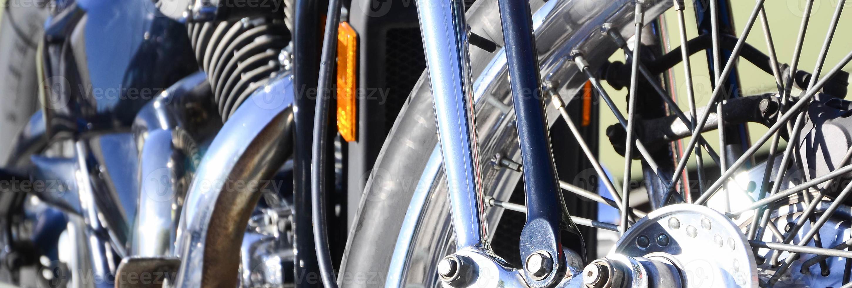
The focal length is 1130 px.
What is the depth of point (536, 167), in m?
0.82
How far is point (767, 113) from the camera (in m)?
0.86
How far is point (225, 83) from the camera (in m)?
1.30
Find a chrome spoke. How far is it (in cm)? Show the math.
Pixel: (616, 113)
Endpoints: (575, 54), (667, 185)
Apparent span = sqrt((667 - 575)**2 + (185 - 54)**2) = 160 px
Actual span ~ 13.0 cm
Distance from the camera = focal length * actual span / apparent span = 1130 * 13.0 / 160 = 91.8 cm
